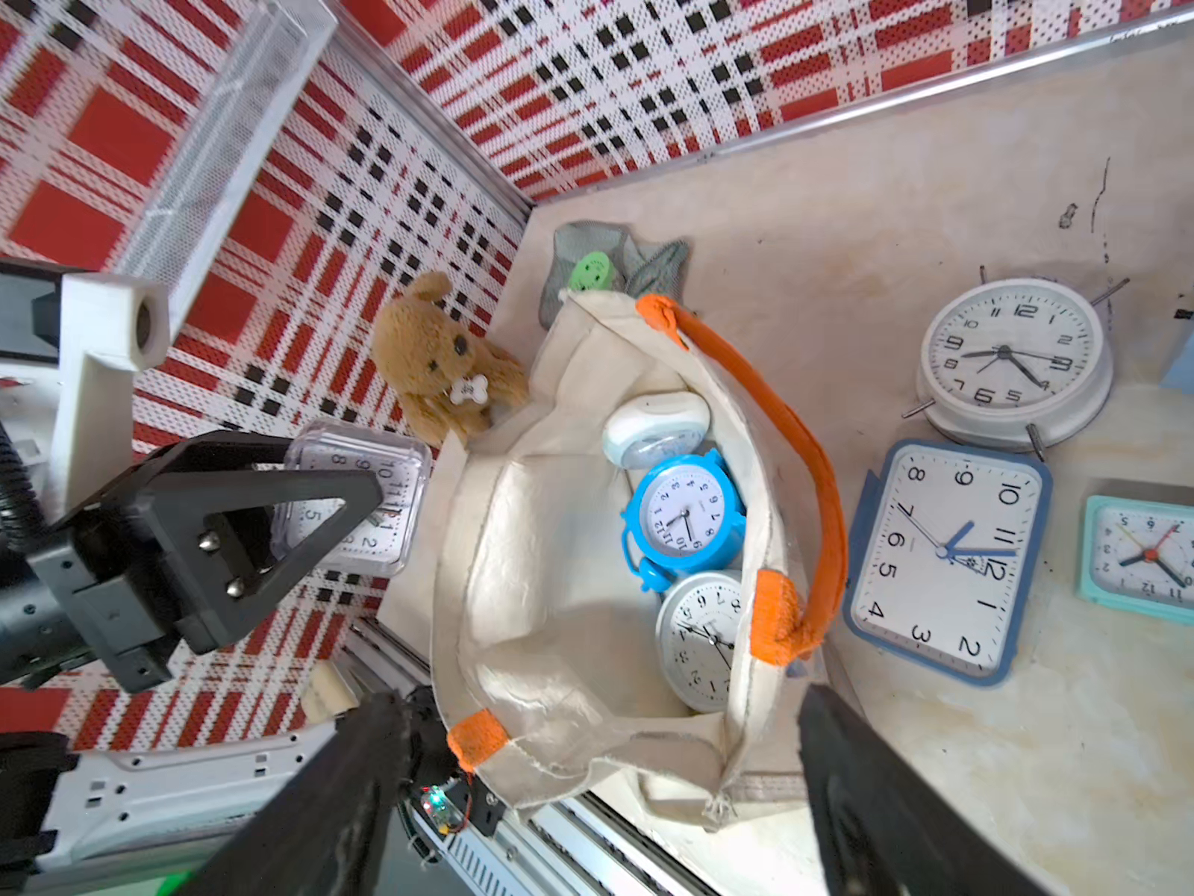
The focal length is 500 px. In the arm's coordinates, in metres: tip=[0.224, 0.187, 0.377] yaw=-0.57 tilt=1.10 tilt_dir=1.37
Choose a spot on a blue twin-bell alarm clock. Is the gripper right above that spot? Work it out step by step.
Blue twin-bell alarm clock: at (683, 515)
Where the gripper would land: (895, 746)
Offset right in the image: about -0.127 m
Offset up in the image: about 0.178 m
Image right, in the arm's axes = (cos(yaw), sin(yaw)) = (cos(-0.57), sin(-0.57)) = (0.842, -0.540)
Image up, in the arm's axes = (-sin(yaw), cos(yaw)) = (0.540, 0.842)
Move = offset right * image right + offset up * image up = -0.127 * (0.842, -0.540) + 0.178 * (0.540, 0.842) = (-0.011, 0.218) m
New position = tip + move = (0.224, 0.187) + (-0.011, 0.218) = (0.213, 0.405) m
Distance to move = sqrt((-0.011)^2 + 0.218^2) = 0.218 m
Lined up (within 0.02 m)? 0.218 >= 0.02, so no
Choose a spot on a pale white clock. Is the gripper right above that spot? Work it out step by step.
Pale white clock: at (656, 428)
Where the gripper would land: (895, 746)
Offset right in the image: about -0.121 m
Offset up in the image: about 0.239 m
Image right, in the arm's axes = (cos(yaw), sin(yaw)) = (cos(-0.57), sin(-0.57)) = (0.842, -0.540)
Image up, in the arm's axes = (-sin(yaw), cos(yaw)) = (0.540, 0.842)
Move = offset right * image right + offset up * image up = -0.121 * (0.842, -0.540) + 0.239 * (0.540, 0.842) = (0.027, 0.267) m
New position = tip + move = (0.224, 0.187) + (0.027, 0.267) = (0.251, 0.454) m
Distance to move = sqrt(0.027^2 + 0.267^2) = 0.268 m
Lined up (within 0.02 m)? 0.268 >= 0.02, so no
